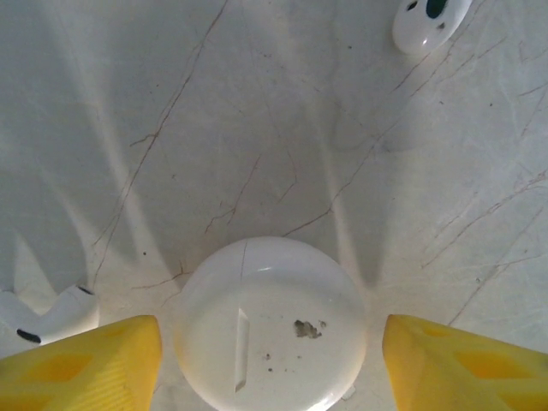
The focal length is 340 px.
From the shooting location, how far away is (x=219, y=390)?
0.082 m

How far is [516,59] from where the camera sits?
0.083 m

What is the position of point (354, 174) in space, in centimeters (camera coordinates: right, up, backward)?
(2.3, 0.9, -9.0)

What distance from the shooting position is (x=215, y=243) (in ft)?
0.315

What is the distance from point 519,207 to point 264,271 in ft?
0.234

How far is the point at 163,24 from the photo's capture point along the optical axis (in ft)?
0.280

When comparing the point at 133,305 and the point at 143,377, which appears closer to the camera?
the point at 143,377

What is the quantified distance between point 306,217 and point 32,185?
78mm

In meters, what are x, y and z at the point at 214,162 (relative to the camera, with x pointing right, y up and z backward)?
(-0.015, 0.012, -0.091)

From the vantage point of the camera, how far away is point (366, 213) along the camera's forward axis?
0.092m

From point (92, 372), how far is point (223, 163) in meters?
0.056

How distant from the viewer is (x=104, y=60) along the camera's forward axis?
0.287 ft

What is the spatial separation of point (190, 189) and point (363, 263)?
0.173 feet

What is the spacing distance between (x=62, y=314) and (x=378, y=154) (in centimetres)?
9.8

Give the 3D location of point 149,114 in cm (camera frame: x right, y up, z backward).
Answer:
(-3.2, 2.5, -9.0)

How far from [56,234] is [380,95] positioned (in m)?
0.099

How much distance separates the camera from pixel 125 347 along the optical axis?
72mm

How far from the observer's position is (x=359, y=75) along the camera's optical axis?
0.085 metres

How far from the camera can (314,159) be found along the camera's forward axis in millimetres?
90
